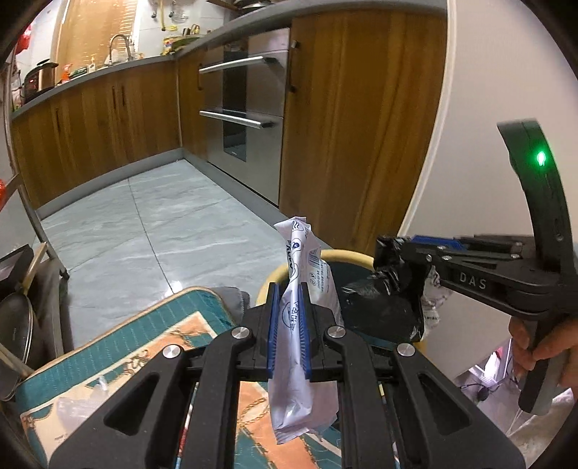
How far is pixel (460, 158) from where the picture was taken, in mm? About 216 mm from the camera.
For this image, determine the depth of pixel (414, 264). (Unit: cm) Somewhere near 18.2 cm.
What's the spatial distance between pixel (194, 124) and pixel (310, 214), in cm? Somewhere around 91.5 cm.
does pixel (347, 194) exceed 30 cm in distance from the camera Yes
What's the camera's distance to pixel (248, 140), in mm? It's about 745 mm away.
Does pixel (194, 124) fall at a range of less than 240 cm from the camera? Yes
